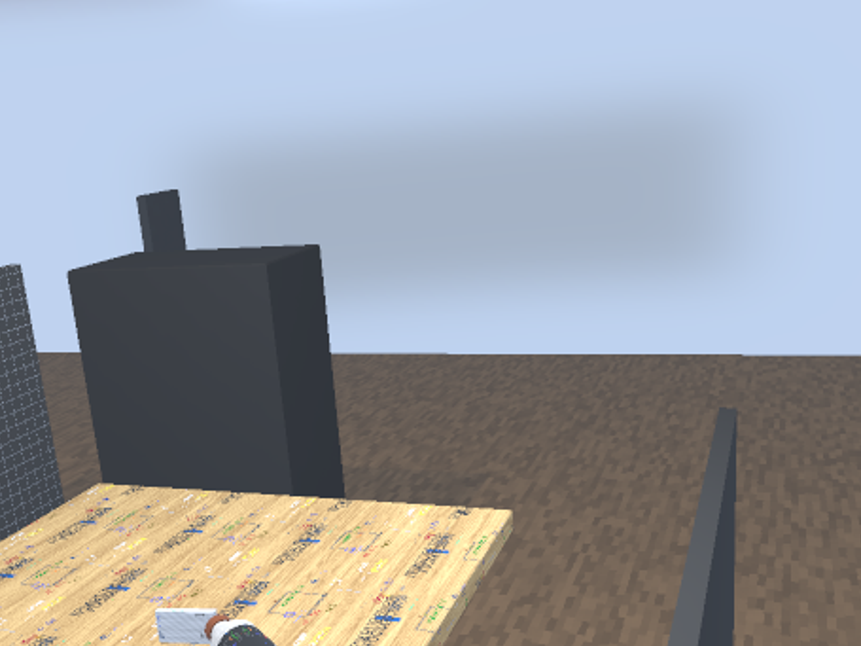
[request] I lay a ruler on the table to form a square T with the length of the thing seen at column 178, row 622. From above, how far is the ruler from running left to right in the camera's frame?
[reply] Approximately 81 degrees
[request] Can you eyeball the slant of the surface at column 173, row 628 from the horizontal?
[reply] Approximately 90 degrees
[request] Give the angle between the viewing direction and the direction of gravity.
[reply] Approximately 78 degrees
